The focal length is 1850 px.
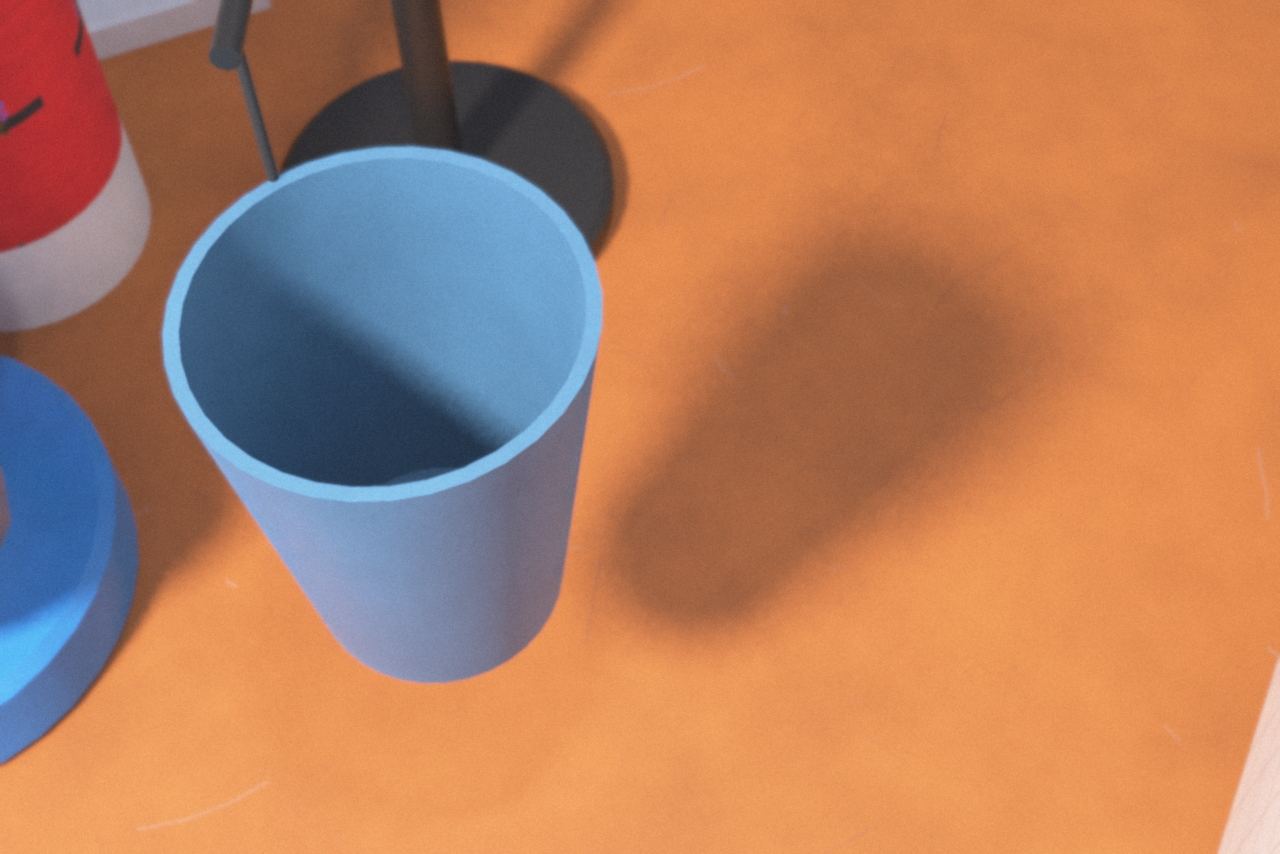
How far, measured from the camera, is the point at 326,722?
54.0cm

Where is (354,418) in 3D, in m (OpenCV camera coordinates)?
(-0.064, -0.002, 0.415)

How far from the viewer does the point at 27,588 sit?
527 mm

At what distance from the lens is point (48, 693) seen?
1.727 feet

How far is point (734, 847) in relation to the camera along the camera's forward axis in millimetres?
518

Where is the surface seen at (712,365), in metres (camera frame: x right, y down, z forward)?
(0.024, -0.020, 0.608)

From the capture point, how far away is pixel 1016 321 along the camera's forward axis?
615mm

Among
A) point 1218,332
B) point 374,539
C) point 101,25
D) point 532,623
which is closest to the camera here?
point 374,539

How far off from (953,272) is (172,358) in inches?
13.74

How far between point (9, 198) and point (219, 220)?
0.24 m

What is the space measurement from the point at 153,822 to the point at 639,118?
0.982ft

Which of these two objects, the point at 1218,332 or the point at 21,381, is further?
the point at 1218,332

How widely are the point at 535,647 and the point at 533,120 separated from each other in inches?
7.83

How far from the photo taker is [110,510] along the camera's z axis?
1.783ft

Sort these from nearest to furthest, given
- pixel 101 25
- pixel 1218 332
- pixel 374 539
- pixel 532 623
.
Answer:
pixel 374 539 → pixel 532 623 → pixel 1218 332 → pixel 101 25

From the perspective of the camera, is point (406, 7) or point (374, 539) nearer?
point (374, 539)

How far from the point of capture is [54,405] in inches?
22.08

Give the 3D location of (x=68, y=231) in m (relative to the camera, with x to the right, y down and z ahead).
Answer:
(-0.185, -0.063, 0.596)

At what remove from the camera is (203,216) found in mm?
646

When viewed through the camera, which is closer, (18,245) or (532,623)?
(532,623)

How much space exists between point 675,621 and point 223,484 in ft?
0.50

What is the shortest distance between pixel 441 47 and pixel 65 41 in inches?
4.46

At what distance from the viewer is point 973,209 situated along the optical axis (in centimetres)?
64.2
